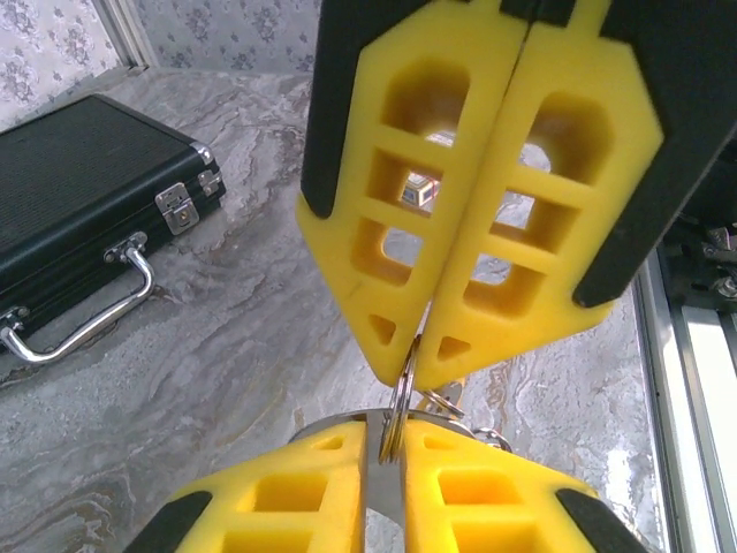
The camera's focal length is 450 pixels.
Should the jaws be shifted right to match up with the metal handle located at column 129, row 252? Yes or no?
no
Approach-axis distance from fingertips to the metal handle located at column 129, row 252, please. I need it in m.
0.248 m or so.
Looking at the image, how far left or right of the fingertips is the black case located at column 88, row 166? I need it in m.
0.240 m to the left to line up with the black case located at column 88, row 166.
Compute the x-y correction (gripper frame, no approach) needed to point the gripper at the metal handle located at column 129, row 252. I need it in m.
In the gripper's own frame, pointing the fingers straight at the metal handle located at column 129, row 252 calls for a shift of 0.192 m to the left and 0.060 m down.
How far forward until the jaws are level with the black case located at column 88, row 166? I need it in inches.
Approximately 11.8 in.
